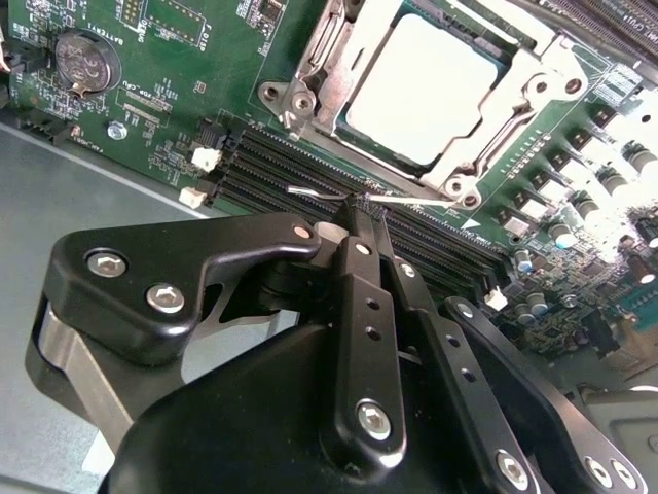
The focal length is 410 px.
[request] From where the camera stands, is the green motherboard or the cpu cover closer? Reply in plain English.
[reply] Between the cpu cover and the green motherboard, the nearer to the camera turns out to be the cpu cover.
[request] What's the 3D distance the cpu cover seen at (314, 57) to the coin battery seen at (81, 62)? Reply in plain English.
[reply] Measured in 3D, the distance from the cpu cover to the coin battery is 8.7 centimeters.
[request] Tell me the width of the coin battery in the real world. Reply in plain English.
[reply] The width of the coin battery is 2.4 centimeters.
